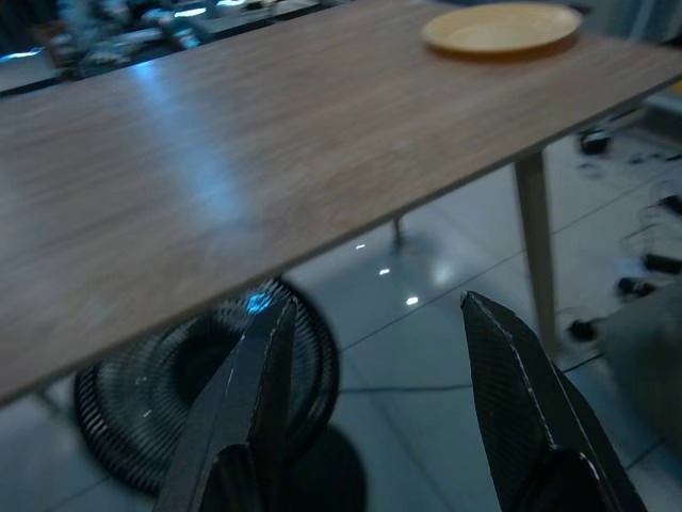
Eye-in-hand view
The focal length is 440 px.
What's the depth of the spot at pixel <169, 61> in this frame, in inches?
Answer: Maybe 31.4 in.
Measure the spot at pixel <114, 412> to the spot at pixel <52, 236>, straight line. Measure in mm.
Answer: Roughly 224 mm.
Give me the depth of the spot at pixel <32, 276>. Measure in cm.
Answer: The spot at pixel <32, 276> sits about 36.4 cm away.
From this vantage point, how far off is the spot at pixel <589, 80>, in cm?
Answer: Close to 46.7 cm.
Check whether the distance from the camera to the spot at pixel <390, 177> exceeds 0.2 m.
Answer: yep
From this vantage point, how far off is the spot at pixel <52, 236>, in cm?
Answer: The camera is 40.6 cm from the spot at pixel <52, 236>.
